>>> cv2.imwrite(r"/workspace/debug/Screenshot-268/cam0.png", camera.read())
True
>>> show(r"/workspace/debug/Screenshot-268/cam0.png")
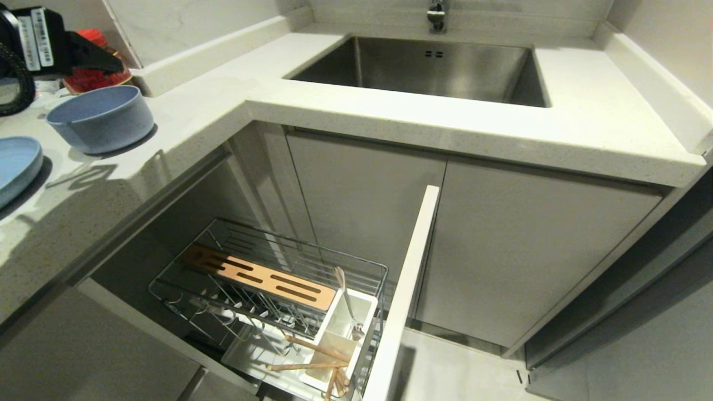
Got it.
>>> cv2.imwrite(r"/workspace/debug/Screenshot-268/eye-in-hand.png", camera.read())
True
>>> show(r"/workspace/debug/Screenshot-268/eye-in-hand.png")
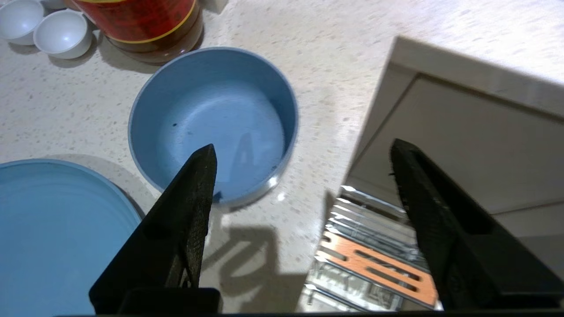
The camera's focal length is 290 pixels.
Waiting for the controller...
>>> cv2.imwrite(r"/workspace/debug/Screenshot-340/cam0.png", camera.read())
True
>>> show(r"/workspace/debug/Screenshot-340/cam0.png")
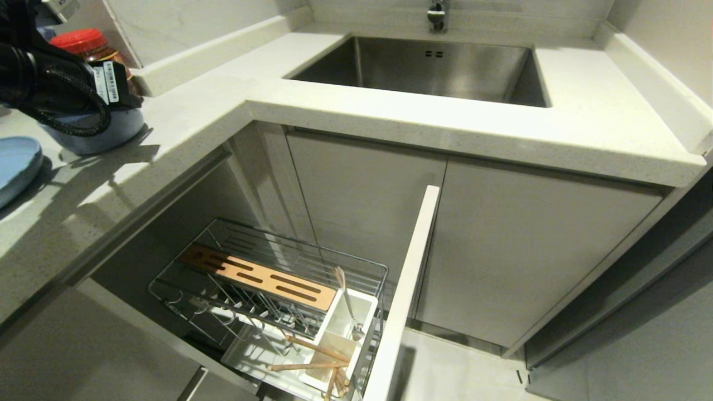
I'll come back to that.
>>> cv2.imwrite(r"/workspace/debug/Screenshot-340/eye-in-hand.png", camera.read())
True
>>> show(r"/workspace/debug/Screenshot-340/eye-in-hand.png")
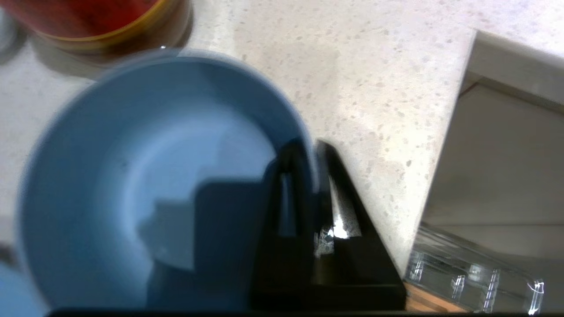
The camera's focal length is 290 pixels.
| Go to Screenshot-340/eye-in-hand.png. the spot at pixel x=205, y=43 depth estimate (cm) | 19.1 |
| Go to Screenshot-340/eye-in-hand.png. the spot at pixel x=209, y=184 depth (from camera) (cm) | 15.4 |
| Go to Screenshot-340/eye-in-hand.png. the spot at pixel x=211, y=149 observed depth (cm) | 15.7 |
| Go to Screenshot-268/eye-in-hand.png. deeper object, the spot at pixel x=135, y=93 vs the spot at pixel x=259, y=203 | spot at pixel x=135, y=93 |
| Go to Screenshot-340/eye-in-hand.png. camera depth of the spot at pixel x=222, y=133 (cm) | 15.7 |
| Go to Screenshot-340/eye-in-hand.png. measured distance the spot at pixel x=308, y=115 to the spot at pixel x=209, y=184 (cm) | 7.2 |
